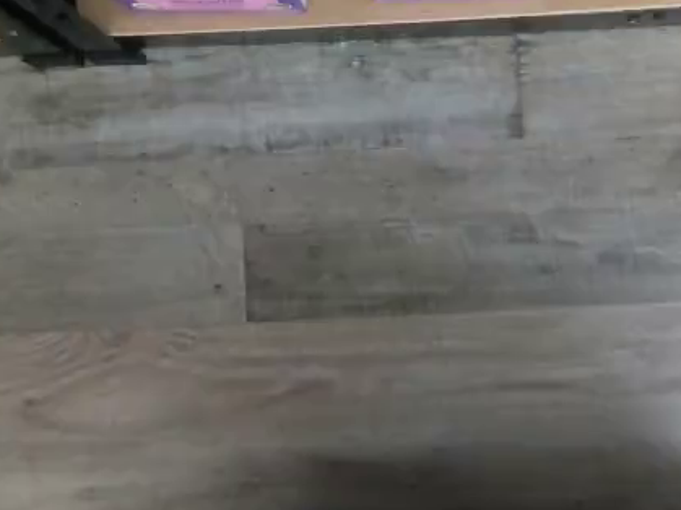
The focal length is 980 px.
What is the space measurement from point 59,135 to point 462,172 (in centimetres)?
35.1

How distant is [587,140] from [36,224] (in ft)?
1.556

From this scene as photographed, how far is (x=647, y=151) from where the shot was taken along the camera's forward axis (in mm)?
799

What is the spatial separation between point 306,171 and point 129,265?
0.172m

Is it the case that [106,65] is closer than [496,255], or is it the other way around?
[496,255]

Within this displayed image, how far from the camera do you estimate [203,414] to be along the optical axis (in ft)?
2.715

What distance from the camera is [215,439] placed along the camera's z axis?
825 millimetres

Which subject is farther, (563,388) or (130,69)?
(130,69)

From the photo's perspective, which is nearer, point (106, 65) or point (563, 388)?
point (563, 388)

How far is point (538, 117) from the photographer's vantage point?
2.664ft

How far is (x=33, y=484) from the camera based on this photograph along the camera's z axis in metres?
0.841

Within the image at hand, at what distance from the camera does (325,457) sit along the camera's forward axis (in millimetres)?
812

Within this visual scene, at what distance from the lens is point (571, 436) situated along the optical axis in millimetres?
789

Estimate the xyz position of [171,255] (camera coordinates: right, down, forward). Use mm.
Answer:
(-144, 1, 841)

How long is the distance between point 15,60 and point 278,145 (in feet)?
0.807

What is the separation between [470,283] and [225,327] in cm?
21.0

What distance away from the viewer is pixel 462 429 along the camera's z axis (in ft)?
2.622

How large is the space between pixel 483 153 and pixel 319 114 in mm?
143

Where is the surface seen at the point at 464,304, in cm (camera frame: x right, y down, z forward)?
(10.2, 4.1, 80.7)

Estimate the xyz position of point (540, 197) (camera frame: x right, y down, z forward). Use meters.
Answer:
(0.166, -0.048, 0.806)

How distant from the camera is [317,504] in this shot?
0.810m
